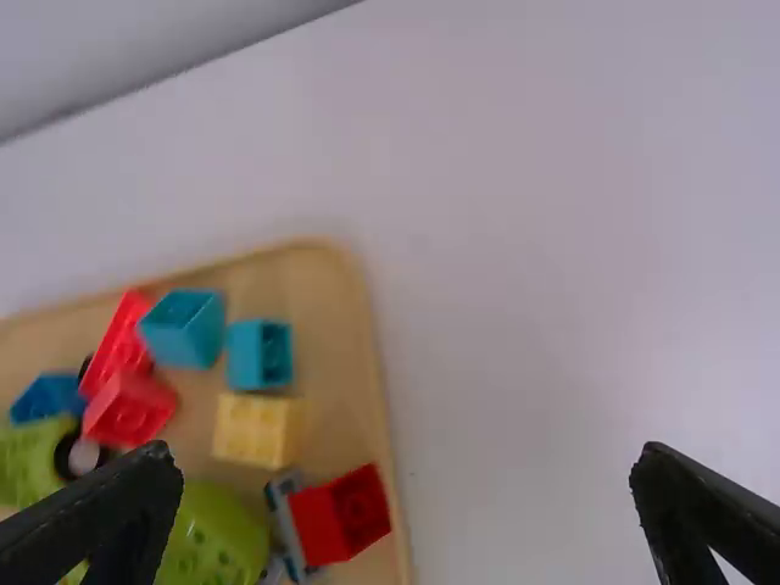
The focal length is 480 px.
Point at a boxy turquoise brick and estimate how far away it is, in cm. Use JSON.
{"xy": [260, 356], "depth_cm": 22.1}
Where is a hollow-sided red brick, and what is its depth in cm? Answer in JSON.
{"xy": [345, 513], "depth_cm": 20.2}
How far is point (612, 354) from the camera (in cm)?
20.5
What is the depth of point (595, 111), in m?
0.22
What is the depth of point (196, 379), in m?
0.26
